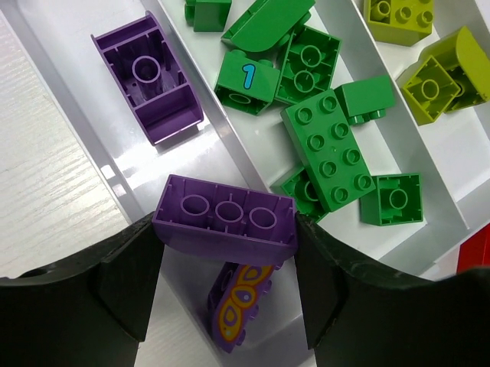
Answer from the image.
[request] From the camera's view, can you rule out the red lego at pixel (475, 250) being to the right of the purple lego at pixel (138, 56)?
[reply] no
[request] Which way could the red lego at pixel (475, 250) slide in the image and risk hitting the purple lego at pixel (138, 56), right or left?
[reply] left
[request] Suppose the photo fades out column by column, beginning on the left. Is the tray at pixel (58, 55) gone before the middle of the picture?
[reply] yes
[request] To bring the tray at pixel (58, 55) to the middle of the view, should the viewport pan right or left?
[reply] left
